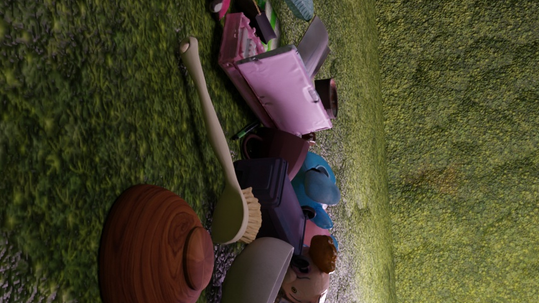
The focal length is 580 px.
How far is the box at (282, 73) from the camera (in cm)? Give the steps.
Edge pixels: (314, 17), (314, 132)
Physical span across the line of sight ≈ 17.3 cm
Apparent span = 132 − 17 = 115 px
Depth = focal length × physical span / apparent span = 580 × 17.3 / 115 = 87.3 cm
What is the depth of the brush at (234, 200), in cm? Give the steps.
Edge pixels: (195, 37), (230, 243)
Physical span across the line of sight ≈ 26.0 cm
Apparent span = √((230 − 195)² + (243 − 37)²) = 209 px
Depth = focal length × physical span / apparent span = 580 × 26.0 / 209 = 72.2 cm
